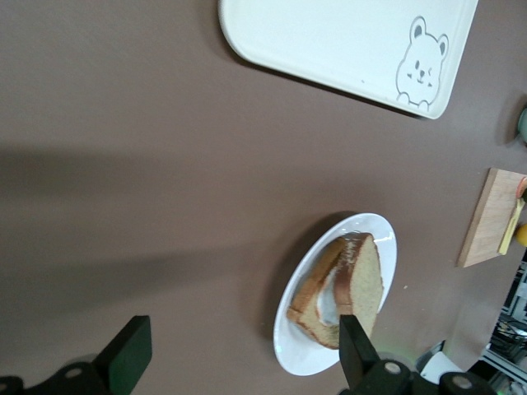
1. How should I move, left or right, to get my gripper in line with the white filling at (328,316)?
Right.
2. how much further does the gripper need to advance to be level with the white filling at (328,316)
0.207 metres.
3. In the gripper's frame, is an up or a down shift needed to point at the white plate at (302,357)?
Down.
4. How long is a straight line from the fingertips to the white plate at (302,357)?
0.276 metres.
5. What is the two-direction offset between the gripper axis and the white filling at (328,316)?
Right: 0.084 metres, down: 0.093 metres.
